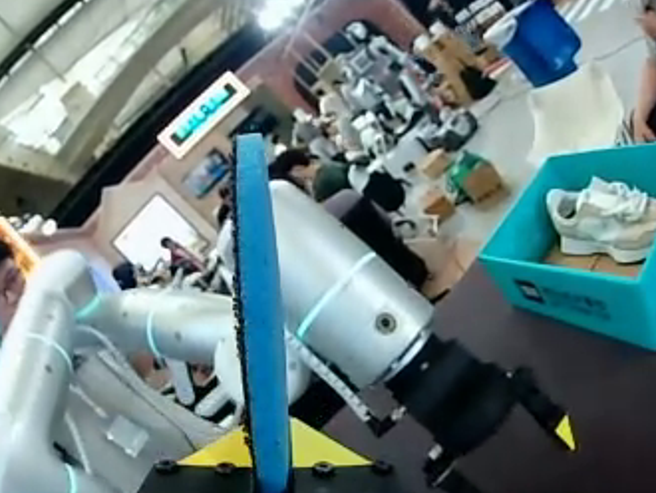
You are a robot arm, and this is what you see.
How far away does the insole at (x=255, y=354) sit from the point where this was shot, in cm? The depth of the insole at (x=255, y=354) is 8.8 centimetres.
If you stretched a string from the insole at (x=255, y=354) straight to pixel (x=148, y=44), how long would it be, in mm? The Euclidean distance from the insole at (x=255, y=354) to pixel (x=148, y=44) measures 7494 millimetres.
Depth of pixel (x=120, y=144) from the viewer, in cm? Pixel (x=120, y=144) is at a depth of 736.6 centimetres.
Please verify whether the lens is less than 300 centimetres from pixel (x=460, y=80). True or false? false
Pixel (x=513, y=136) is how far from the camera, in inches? Along the camera's viewing axis, pixel (x=513, y=136) is 132.0 inches out.
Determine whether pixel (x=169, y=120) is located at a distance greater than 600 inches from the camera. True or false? false
